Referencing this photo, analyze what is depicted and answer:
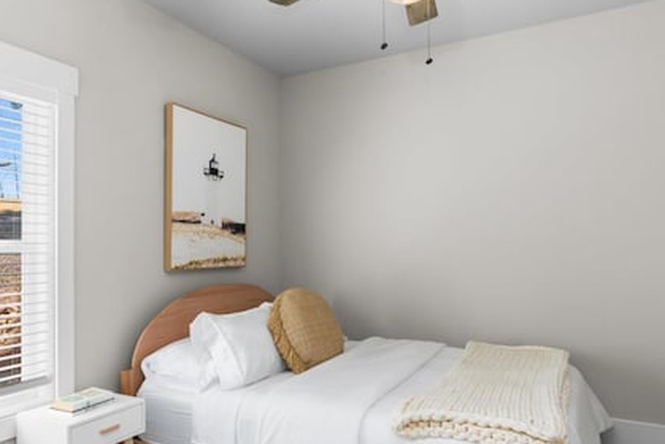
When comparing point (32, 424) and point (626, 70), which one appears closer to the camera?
point (32, 424)

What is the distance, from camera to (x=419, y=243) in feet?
12.4

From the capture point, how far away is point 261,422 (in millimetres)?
2215

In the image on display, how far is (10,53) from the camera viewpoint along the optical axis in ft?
7.22

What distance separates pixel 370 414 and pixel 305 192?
93.8 inches

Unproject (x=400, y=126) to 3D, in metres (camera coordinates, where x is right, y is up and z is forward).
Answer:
(0.50, 0.71, 3.85)

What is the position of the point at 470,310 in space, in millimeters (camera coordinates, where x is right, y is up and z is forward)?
(945, -609, 3596)

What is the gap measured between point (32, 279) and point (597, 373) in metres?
3.23

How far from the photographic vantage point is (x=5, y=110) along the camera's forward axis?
2.24 m

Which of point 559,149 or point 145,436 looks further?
point 559,149

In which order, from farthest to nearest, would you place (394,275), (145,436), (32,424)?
(394,275) → (145,436) → (32,424)

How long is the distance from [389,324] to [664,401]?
1.72 metres

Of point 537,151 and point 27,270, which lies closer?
point 27,270

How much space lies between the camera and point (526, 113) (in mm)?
3461

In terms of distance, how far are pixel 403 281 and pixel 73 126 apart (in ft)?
7.92

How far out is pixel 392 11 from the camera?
10.3 ft

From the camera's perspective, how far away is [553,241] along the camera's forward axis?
3378 millimetres

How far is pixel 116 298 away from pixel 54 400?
1.90 ft

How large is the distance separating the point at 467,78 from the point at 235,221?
191cm

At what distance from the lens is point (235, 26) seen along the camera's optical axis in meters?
3.32

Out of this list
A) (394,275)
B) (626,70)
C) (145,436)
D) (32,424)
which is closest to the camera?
(32,424)

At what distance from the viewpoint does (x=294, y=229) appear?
425 centimetres

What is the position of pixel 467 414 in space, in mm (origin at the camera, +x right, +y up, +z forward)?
(500, -721, 1943)
